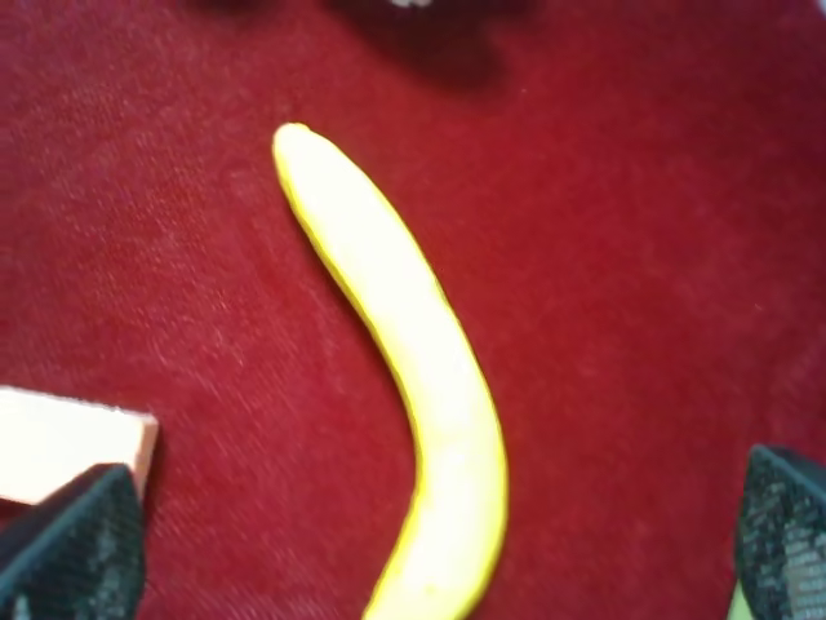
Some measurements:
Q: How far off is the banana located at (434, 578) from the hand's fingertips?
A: Distance from the claw tips to the banana located at (434, 578) is estimated at 0.161m.
